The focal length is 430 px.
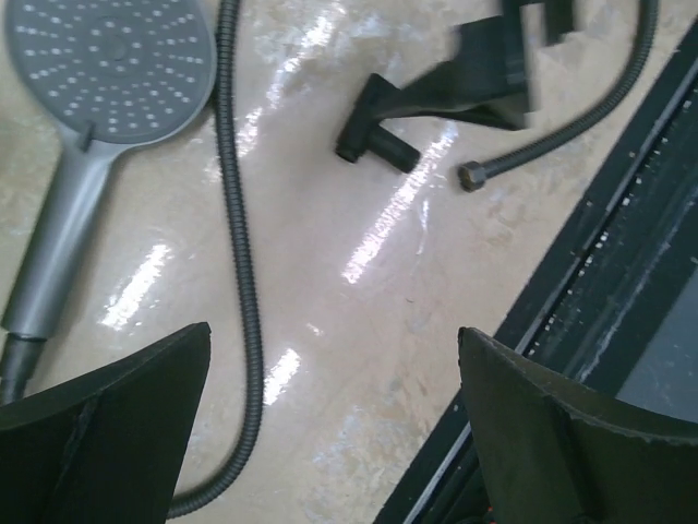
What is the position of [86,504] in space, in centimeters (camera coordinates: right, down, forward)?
(-5.1, 4.6, 8.0)

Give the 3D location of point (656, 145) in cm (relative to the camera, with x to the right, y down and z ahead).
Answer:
(28.9, -11.5, 40.4)

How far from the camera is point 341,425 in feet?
1.162

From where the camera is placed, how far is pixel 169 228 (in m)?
0.306

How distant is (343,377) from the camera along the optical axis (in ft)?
1.148

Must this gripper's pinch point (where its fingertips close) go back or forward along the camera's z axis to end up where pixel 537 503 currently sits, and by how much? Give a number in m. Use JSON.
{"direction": "back", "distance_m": 0.063}

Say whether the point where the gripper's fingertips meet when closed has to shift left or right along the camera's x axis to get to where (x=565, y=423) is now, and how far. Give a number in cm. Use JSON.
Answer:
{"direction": "right", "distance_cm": 4.5}

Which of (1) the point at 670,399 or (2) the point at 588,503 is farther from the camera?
(1) the point at 670,399

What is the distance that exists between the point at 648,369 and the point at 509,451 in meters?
0.415

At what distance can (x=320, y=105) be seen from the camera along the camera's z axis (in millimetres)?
323

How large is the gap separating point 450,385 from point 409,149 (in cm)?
20.7

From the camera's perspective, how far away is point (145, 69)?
264 millimetres

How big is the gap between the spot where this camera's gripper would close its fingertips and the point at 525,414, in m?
0.073

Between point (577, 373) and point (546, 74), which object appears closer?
point (546, 74)

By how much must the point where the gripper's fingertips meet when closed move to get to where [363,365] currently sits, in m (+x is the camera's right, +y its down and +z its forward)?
(0.015, 0.058, 0.205)

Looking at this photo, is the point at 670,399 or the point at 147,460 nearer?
the point at 147,460

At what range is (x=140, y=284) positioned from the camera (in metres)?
0.304

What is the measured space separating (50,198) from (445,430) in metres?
0.352

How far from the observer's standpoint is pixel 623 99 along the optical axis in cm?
38.1

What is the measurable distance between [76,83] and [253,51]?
0.117 m

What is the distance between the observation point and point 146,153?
296mm

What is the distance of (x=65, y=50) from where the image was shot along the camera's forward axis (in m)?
0.254

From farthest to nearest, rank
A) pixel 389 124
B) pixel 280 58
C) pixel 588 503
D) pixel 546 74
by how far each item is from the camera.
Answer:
1. pixel 546 74
2. pixel 389 124
3. pixel 280 58
4. pixel 588 503

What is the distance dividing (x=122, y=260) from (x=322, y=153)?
165 millimetres

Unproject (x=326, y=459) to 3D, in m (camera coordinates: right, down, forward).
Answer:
(-0.025, 0.162, 0.354)

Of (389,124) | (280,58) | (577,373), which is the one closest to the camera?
(280,58)

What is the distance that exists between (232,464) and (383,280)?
0.185m
